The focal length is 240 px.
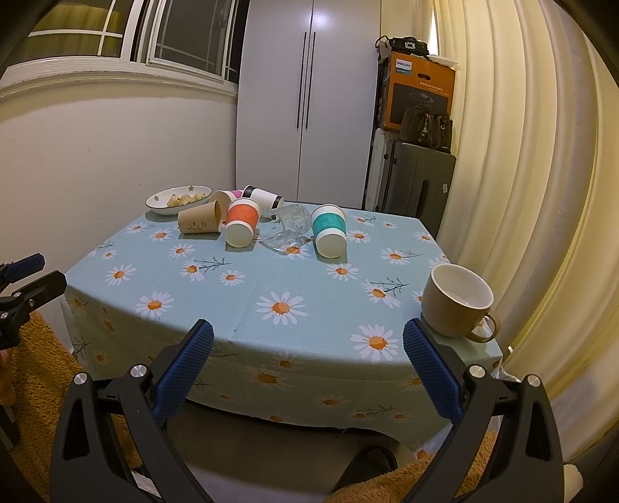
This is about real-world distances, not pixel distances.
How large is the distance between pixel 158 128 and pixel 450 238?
5.411 ft

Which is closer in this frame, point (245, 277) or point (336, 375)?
point (336, 375)

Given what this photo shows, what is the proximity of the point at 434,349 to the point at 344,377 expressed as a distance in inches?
8.11

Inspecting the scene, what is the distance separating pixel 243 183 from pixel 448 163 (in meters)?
1.495

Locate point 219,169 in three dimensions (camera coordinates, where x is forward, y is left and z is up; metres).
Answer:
(1.556, 0.627, 0.634)

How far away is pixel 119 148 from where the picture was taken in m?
0.621

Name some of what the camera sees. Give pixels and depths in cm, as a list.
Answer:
- fallen cups (247, 222): 43.1 cm
- table (239, 294): 33.1 cm

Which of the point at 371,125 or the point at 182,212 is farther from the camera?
the point at 371,125

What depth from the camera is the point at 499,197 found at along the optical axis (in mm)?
790

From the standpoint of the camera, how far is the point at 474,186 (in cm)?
100.2

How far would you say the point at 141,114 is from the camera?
0.672 m

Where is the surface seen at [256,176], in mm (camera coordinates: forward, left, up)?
(1768, 397, 635)

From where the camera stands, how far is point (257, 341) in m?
0.262

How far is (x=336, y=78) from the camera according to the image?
1325 mm

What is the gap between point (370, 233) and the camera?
54.2 centimetres

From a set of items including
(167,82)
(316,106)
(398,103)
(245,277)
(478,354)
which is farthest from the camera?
(316,106)

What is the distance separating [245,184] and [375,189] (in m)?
1.006

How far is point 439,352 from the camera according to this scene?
0.257ft
